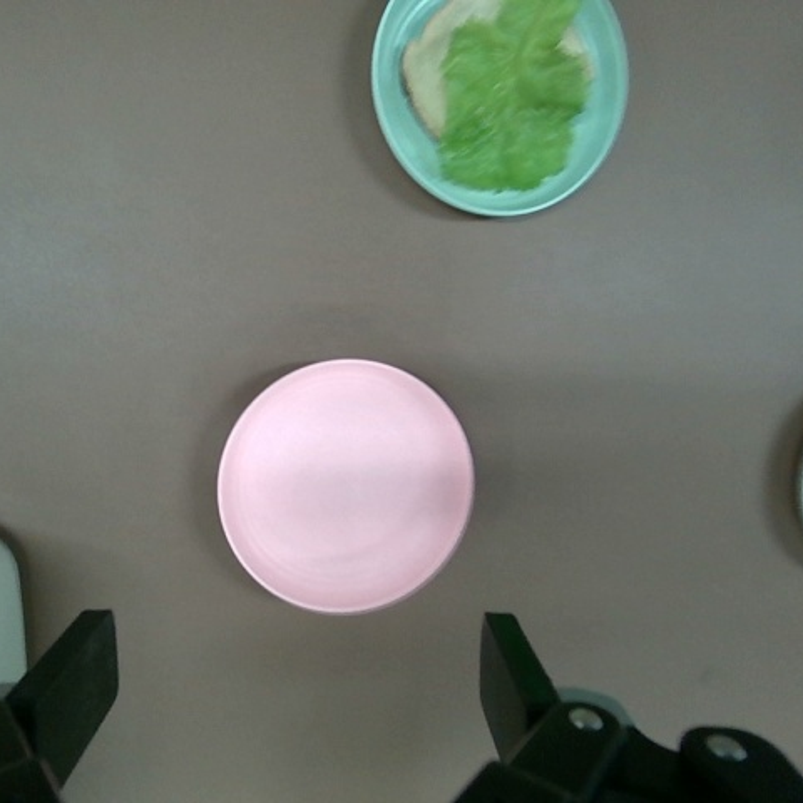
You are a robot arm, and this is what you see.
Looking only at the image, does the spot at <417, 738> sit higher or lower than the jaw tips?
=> lower
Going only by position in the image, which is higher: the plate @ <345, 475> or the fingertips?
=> the plate @ <345, 475>
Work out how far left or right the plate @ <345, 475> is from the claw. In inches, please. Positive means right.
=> +0.6
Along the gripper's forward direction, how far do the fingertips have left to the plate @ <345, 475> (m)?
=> 0.357
